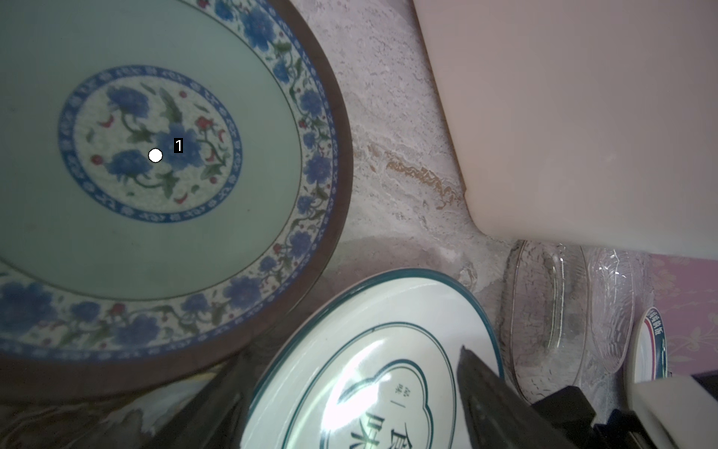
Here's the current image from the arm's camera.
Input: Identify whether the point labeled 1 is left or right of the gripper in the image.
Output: Left
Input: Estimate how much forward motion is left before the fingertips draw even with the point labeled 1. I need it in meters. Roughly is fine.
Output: 0.03 m
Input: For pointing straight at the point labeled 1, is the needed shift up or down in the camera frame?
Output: Up
